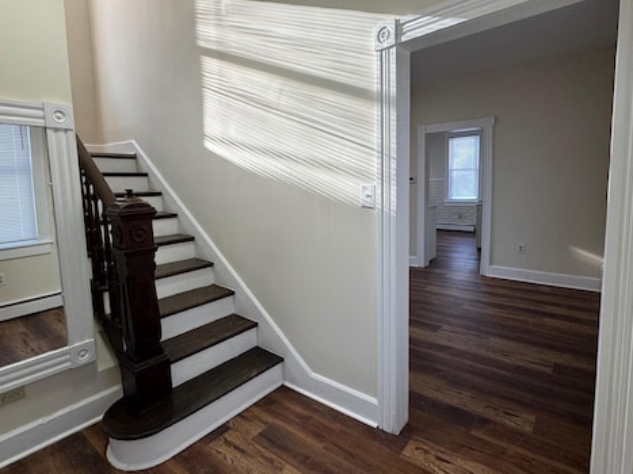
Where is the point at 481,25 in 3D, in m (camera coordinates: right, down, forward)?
(0.67, -0.86, 1.39)

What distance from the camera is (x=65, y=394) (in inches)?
75.1

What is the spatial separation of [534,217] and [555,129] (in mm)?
1002

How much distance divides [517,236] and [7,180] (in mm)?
4732

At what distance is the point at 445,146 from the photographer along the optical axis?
7959mm

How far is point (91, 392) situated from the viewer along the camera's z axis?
2004mm

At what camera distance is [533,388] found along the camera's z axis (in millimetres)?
2209

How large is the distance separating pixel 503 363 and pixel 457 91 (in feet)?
11.3

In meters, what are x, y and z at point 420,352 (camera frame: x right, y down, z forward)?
(0.77, 0.85, 2.69)

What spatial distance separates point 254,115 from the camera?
2.16 meters

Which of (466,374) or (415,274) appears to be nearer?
(466,374)

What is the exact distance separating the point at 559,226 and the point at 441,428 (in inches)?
126

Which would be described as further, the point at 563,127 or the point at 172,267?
the point at 563,127

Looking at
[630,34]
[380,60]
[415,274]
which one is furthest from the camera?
[415,274]

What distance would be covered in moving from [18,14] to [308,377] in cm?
237

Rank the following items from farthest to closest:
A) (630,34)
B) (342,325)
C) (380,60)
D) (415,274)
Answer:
1. (415,274)
2. (342,325)
3. (380,60)
4. (630,34)

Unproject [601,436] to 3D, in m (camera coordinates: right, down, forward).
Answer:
(1.01, 0.71, 1.31)

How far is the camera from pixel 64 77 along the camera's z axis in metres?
1.76

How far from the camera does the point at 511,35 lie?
317 centimetres

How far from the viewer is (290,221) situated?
2.12 m

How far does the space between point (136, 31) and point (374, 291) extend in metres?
3.01

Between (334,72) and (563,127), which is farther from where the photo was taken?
(563,127)

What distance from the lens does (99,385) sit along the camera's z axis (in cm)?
203
